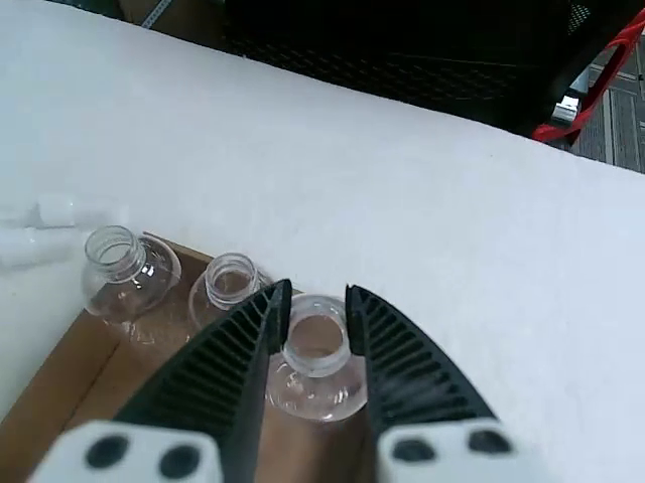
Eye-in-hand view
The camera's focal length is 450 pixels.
measured depth of the spot at (185, 181) (centimetres):
35.9
depth at the spot at (529, 468) (centimetres):
7.2
farther from camera (the spot at (166, 374) vs the spot at (36, 169)):
spot at (36, 169)
direct distance the spot at (529, 468)–the spot at (409, 214) (centimetres):
28.5
lens-to-spot at (587, 421) distance (centimetres):
28.2
lens-to-spot at (45, 106) distance (centimetres):
39.6
the spot at (45, 106) to the spot at (36, 169) straight line (centimetres):
7.2
